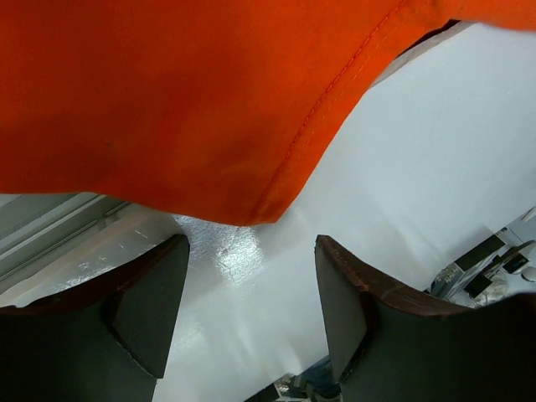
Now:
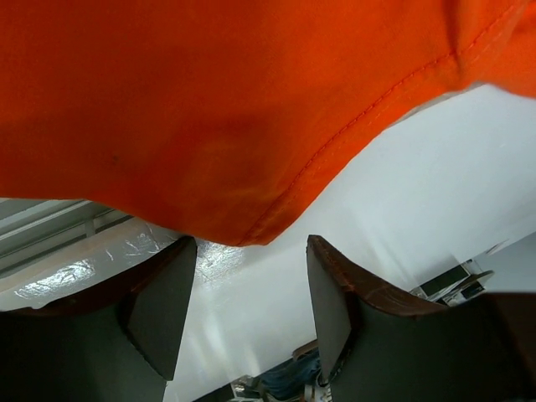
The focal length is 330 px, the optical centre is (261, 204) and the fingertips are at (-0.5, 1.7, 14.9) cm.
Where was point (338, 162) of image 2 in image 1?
[331, 125]
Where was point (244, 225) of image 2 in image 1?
[248, 202]
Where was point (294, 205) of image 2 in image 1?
[295, 176]
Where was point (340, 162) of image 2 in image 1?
[333, 124]
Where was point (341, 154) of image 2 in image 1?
[332, 116]
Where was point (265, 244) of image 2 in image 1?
[273, 221]
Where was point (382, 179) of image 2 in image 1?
[385, 144]
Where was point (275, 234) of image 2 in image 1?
[282, 209]
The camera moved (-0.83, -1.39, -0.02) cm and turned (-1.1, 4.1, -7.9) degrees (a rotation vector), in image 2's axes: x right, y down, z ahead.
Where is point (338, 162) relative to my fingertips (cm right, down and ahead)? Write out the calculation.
In image 1: (331, 125)
Lens distortion: small
With the camera's turn undone = (331, 125) rotated by (1.1, -4.1, 7.9) degrees = (317, 128)
Shift in y = 128 - 162 = -34 px
Pixels from centre = 128 - 204 = -76 px
Depth = (focal length · move down - pixels from centre · move ahead) / shift = (330 · (-1.39) - (-76) · (-0.02)) / (-34) = (-458.7 - 1.52) / (-34) = -460.22 / (-34) = 13.5 cm
Right of the camera = (x - centre x) · depth / focal length = (338 - 261) · 13.5 / 330 = 3.1 cm
Down from the camera = (y - centre y) · depth / focal length = (162 - 204) · 13.5 / 330 = -1.7 cm
From the fingertips = (right, down, depth) - fingertips = (3.1, -1.7, 13.5) - (-0.5, 1.7, 14.9) = (3.6, -3.4, -1.4) cm
If I closed now, would that point be between the fingertips? no
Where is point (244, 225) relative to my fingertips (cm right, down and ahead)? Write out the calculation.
In image 1: (248, 202)
Lens distortion: small
With the camera's turn undone = (248, 202) rotated by (1.1, -4.1, 7.9) degrees = (225, 192)
Shift in y = 192 - 225 = -33 px
Pixels from centre = 192 - 204 = -12 px
Depth = (focal length · move down - pixels from centre · move ahead) / shift = (330 · (-1.39) - (-12) · (-0.02)) / (-33) = (-458.7 - 0.24) / (-33) = -458.94 / (-33) = 13.9 cm
Right of the camera = (x - centre x) · depth / focal length = (244 - 261) · 13.9 / 330 = -0.7 cm
Down from the camera = (y - centre y) · depth / focal length = (225 - 204) · 13.9 / 330 = 0.9 cm
From the fingertips = (right, down, depth) - fingertips = (-0.7, 0.9, 13.9) - (-0.5, 1.7, 14.9) = (-0.2, -0.8, -1.0) cm
If I closed now, would that point be between the fingertips? maybe
